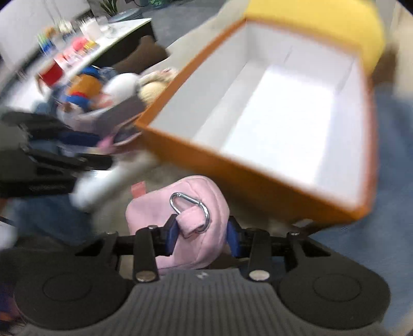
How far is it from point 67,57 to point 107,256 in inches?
39.29

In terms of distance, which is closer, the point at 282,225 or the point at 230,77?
the point at 282,225

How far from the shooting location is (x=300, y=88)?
12.41 inches

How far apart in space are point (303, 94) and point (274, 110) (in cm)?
8.1

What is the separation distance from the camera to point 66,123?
283 mm

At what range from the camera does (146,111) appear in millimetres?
185

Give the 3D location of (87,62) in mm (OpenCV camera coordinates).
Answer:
(-477, -454, 573)

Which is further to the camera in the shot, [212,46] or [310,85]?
[310,85]

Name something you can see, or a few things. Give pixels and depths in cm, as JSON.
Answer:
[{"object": "silver carabiner", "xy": [189, 206], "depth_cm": 14.2}]

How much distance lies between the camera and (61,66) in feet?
1.902

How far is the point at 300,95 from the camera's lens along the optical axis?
30.8 centimetres

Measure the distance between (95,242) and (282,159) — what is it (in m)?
0.255

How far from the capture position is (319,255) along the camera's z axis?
68mm

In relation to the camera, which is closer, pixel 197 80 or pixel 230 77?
pixel 197 80

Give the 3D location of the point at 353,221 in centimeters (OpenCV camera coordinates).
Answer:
(11.3, 3.5, 11.3)

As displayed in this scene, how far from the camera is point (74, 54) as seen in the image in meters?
0.601

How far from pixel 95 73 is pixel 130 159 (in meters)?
0.204

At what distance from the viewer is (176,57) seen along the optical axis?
45.5 centimetres
